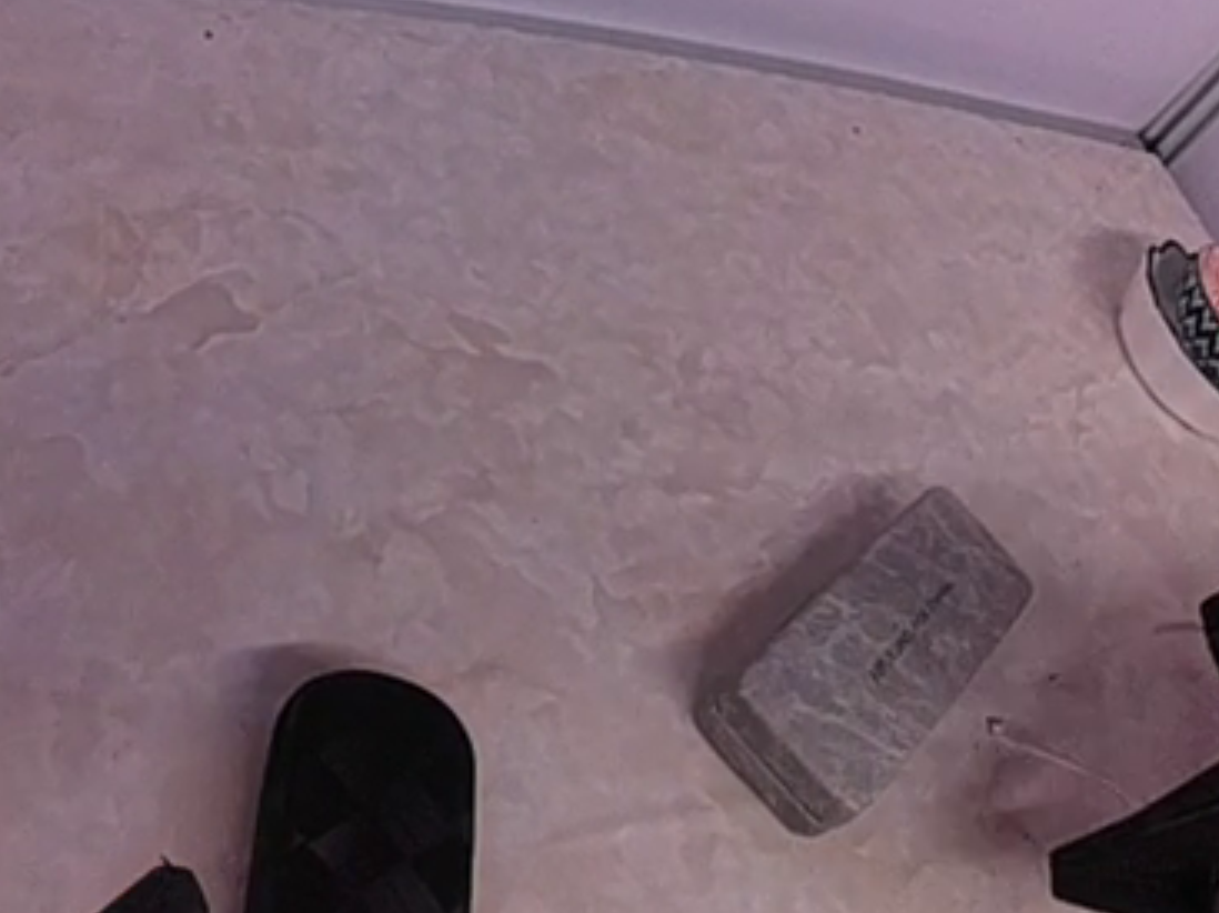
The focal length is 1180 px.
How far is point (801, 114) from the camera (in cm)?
69.5
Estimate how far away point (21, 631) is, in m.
0.310
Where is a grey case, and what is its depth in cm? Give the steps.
Position in the image: (854, 684)
Endpoints: (814, 600), (932, 727)
Apparent span = sqrt((932 - 814)**2 + (727 - 600)**2) = 173 px
Physical span ~ 6.6 cm
Distance from the camera = focal length * physical span / apparent span = 1180 * 6.6 / 173 = 45.0 cm
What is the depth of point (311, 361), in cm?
42.4
